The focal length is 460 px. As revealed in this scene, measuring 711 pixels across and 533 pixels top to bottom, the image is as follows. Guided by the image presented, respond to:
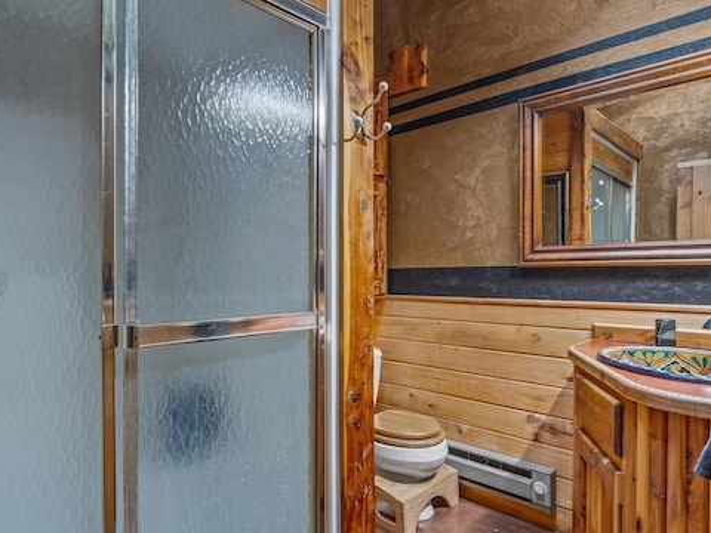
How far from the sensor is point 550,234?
215 centimetres

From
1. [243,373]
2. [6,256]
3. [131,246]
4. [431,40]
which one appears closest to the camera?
[6,256]

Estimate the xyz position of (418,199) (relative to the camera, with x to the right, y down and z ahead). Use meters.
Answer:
(0.35, -0.38, 2.61)

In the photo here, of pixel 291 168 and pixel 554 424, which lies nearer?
pixel 291 168

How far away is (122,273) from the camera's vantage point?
2.85 ft

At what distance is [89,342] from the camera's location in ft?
2.77

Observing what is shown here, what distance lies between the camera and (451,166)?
8.08 feet

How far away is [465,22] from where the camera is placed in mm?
2419

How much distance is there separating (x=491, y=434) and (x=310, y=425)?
4.47 feet

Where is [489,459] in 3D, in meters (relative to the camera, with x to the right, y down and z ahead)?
(0.64, 0.94, 2.27)

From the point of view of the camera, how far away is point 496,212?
231 cm

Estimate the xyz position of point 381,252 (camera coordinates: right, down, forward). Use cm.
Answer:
(14, -8, 264)

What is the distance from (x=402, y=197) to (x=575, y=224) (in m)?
0.94

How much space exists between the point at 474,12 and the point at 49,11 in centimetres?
214

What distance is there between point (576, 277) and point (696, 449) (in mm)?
1043

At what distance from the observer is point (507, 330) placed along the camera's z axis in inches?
89.0

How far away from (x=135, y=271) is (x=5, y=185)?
262mm

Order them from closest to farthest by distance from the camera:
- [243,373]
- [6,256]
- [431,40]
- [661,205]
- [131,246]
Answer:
1. [6,256]
2. [131,246]
3. [243,373]
4. [661,205]
5. [431,40]

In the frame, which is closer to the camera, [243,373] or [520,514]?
[243,373]

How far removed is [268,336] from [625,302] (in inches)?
60.9

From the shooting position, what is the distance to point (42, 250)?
0.79 meters

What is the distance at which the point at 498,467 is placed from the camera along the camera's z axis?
88.4 inches

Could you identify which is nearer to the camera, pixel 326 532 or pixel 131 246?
pixel 131 246
